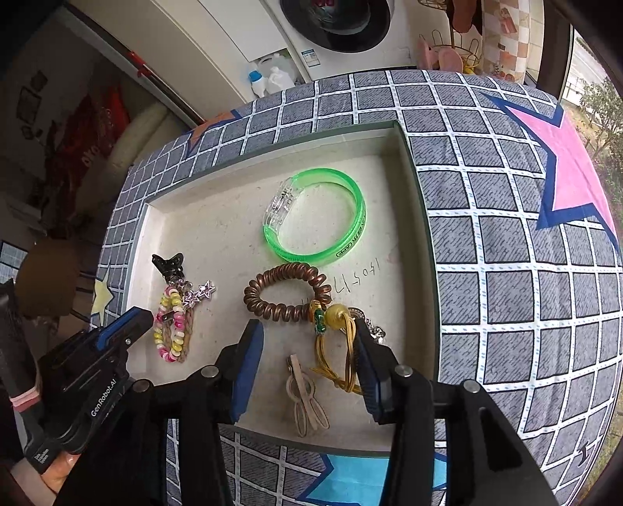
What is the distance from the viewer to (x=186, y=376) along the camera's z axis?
189 millimetres

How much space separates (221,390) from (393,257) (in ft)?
0.410

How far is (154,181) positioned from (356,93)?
32.8cm

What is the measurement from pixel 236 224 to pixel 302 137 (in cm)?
9.5

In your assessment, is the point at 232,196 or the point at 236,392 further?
the point at 232,196

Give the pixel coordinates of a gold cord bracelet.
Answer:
[334,369]

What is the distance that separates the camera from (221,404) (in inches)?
2.59

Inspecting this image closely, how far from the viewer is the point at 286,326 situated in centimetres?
16.3

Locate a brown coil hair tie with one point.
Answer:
(272,307)

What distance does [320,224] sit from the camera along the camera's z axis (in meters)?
0.175

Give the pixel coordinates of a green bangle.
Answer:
[307,255]

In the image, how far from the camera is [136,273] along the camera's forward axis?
230mm

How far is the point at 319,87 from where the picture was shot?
8.79 inches

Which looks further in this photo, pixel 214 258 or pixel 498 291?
pixel 214 258

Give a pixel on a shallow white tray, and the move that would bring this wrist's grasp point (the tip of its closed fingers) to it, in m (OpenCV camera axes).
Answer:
(422, 233), offset (0.066, -0.055, -0.004)

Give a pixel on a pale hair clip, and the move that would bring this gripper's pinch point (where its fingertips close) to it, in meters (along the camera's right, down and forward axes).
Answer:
[306, 396], offset (0.000, 0.047, 0.008)

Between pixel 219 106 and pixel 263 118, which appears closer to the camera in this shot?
pixel 263 118

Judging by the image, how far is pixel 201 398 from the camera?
0.204 ft

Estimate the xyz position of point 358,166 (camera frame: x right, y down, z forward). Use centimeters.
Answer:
(4.2, -7.9, 17.6)

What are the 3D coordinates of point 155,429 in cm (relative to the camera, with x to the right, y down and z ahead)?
(-4.8, 5.3, 5.3)

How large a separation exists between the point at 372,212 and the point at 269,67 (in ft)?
4.213

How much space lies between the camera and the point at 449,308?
12.9cm
